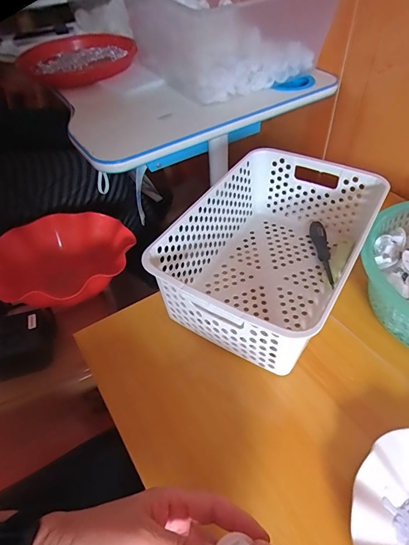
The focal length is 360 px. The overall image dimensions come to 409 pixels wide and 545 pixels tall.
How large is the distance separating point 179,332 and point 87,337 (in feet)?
0.398

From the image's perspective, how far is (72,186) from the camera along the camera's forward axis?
0.701m

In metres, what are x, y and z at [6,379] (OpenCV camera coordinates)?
(-0.275, 0.149, 0.503)

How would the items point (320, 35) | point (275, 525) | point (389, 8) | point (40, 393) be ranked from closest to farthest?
1. point (275, 525)
2. point (40, 393)
3. point (389, 8)
4. point (320, 35)

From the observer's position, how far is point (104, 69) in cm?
72.5

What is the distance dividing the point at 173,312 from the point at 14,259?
1.065 feet

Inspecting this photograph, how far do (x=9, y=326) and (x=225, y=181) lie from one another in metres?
0.376

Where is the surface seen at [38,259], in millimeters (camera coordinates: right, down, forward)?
(-285, -22, 620)

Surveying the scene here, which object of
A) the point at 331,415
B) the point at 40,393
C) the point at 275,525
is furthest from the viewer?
the point at 40,393

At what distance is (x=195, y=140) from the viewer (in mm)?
556

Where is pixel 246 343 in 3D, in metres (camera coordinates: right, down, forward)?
(0.045, 0.078, 0.395)

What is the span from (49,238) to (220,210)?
30.4 centimetres

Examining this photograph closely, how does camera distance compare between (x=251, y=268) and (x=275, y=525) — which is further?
(x=251, y=268)

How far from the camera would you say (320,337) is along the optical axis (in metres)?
0.435

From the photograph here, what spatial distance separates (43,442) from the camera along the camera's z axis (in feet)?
1.741

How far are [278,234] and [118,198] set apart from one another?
1.225ft

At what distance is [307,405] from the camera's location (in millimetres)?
401

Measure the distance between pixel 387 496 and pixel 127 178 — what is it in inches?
26.58

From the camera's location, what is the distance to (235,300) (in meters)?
0.498

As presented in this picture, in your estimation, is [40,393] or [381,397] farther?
[40,393]

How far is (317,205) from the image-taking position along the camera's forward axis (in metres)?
0.576

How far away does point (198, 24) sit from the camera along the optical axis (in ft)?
1.739

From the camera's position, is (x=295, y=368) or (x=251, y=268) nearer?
(x=295, y=368)
